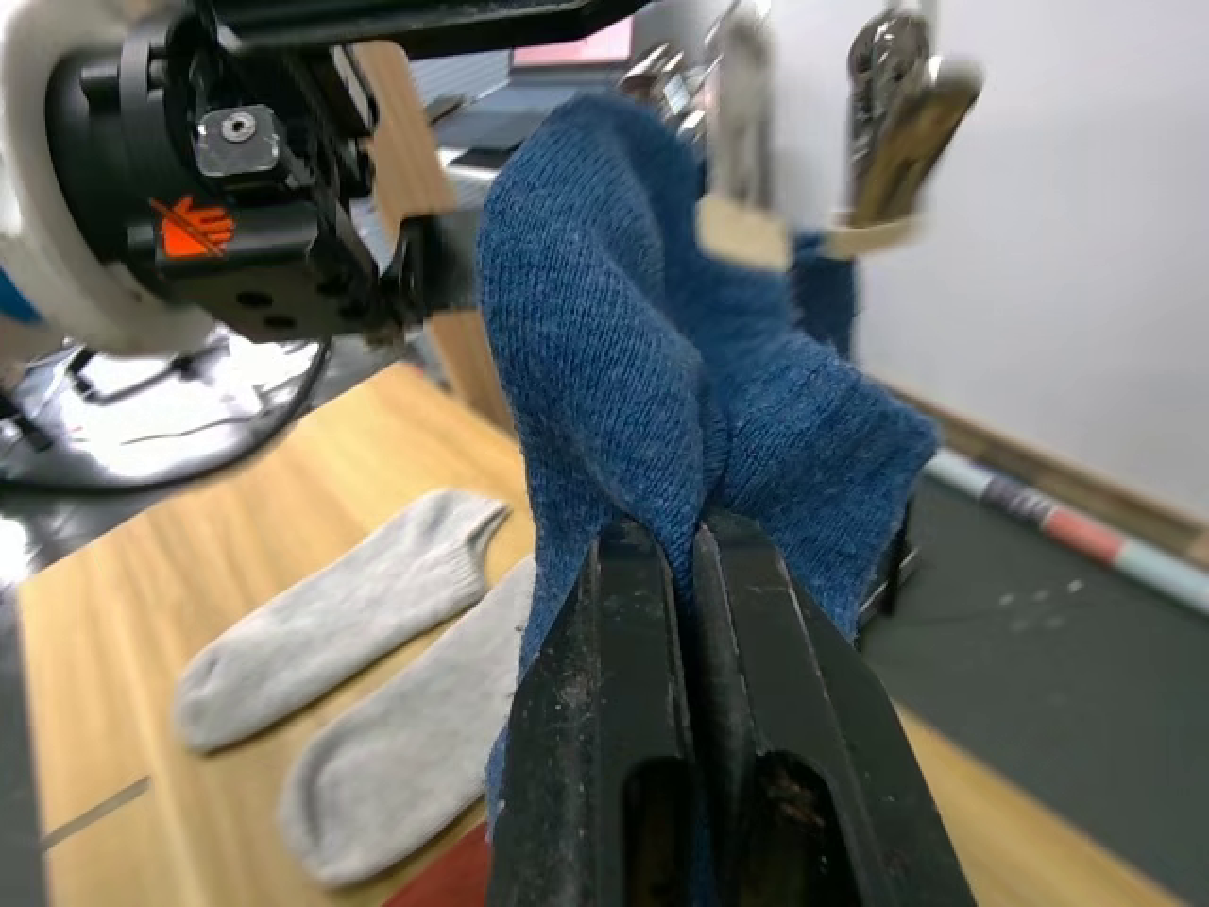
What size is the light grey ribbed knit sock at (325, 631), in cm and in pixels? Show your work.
Actual size ≈ 19.7 cm
Endpoints: (178, 730), (505, 512)
Size in the image = √((505 − 178)² + (730 − 512)²) = 393 px
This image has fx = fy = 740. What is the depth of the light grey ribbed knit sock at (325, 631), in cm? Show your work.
Distance = focal length × actual size ÷ size in the image = 740 × 19.7 ÷ 393 = 37.1 cm
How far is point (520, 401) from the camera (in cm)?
10.7
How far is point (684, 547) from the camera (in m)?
0.09
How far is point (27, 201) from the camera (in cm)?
12.1
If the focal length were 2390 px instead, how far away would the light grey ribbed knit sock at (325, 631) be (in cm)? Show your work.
Distance = focal length × actual size ÷ size in the image = 2390 × 19.7 ÷ 393 = 119.8 cm
